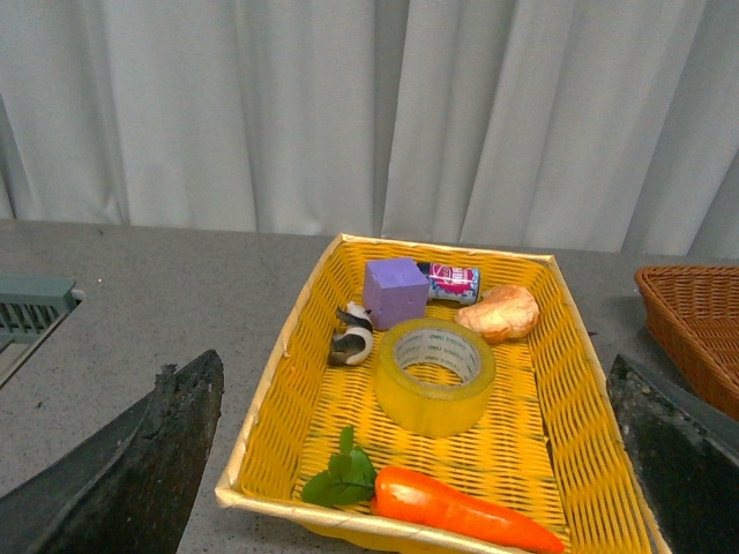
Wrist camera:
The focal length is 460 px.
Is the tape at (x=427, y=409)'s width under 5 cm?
no
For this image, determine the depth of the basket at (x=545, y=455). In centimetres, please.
40.5 cm
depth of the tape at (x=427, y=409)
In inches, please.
15.6 in
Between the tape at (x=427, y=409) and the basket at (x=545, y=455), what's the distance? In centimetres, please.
11.4 cm
